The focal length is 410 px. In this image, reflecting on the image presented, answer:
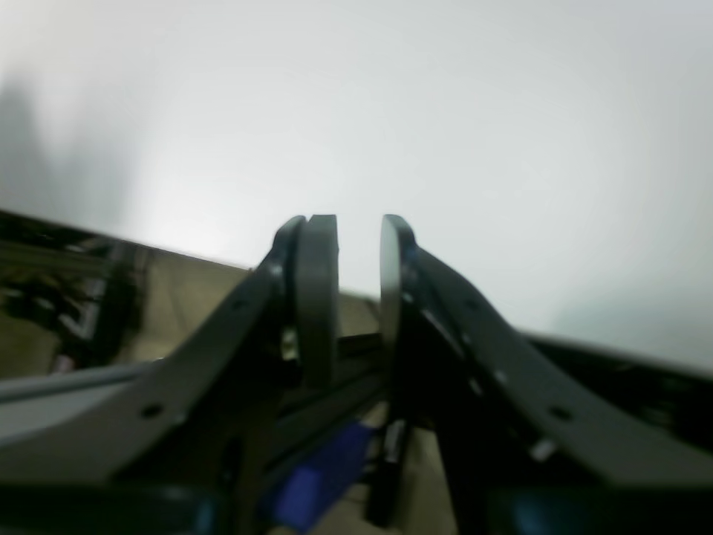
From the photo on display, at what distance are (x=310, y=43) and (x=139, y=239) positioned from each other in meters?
0.137

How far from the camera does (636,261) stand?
0.475ft

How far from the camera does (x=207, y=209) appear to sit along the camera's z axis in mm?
214

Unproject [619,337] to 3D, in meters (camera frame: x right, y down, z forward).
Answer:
(0.097, 0.026, 0.144)

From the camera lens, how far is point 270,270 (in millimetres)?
91

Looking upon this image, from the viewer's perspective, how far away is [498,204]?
164mm

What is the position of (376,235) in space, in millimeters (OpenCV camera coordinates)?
(9, -14, 181)

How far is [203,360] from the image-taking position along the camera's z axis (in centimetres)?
6.9

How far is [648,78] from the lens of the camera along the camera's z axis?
148mm

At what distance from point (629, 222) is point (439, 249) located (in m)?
0.072

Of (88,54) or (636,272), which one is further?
(88,54)

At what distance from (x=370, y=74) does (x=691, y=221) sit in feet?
0.476

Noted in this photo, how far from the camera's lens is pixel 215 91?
22.1 cm

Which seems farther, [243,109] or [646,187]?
[243,109]

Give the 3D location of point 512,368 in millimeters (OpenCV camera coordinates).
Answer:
(25, 16, 63)

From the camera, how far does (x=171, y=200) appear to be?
223 mm

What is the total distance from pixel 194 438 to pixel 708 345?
0.539 feet

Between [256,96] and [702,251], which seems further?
[256,96]

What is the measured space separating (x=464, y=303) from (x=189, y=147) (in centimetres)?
19.5

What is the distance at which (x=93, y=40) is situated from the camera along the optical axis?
0.257 m
